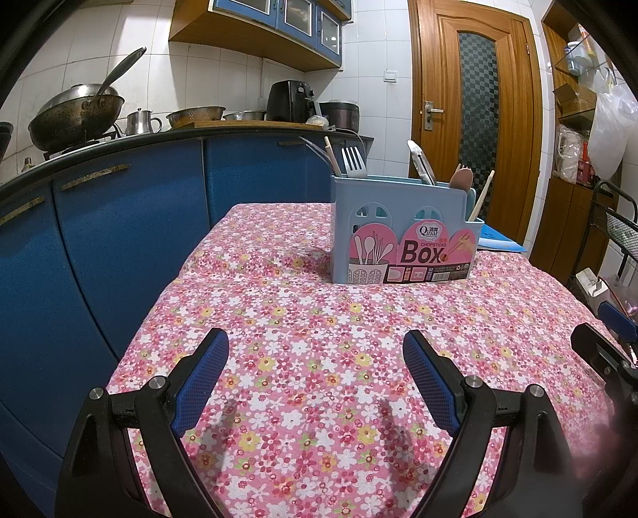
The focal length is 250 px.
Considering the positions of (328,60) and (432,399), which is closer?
(432,399)

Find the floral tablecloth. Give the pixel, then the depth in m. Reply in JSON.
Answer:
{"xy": [319, 319], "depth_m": 0.208}

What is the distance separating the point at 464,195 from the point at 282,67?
1.621 m

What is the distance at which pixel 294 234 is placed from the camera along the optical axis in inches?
15.17

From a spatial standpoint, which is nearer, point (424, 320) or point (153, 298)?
point (424, 320)

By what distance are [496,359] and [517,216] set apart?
1.529 m

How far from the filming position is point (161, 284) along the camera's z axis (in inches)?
19.84

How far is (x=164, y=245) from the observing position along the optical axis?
0.492 metres

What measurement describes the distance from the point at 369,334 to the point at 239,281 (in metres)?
0.149

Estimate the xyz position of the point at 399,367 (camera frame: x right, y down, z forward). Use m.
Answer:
(0.060, 0.075, 0.161)

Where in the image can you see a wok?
(76, 116)

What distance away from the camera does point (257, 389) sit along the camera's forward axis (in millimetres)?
145

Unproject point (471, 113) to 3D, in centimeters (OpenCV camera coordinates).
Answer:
(89.4, -88.9, 101.4)

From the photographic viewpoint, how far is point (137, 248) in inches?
16.82

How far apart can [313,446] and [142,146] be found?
1.830ft

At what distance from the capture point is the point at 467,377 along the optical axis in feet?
0.225

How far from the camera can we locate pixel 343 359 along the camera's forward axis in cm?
17.1

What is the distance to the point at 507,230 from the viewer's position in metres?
1.210

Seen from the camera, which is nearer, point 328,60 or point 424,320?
point 424,320

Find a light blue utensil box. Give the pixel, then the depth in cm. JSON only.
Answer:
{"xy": [399, 232], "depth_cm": 24.2}
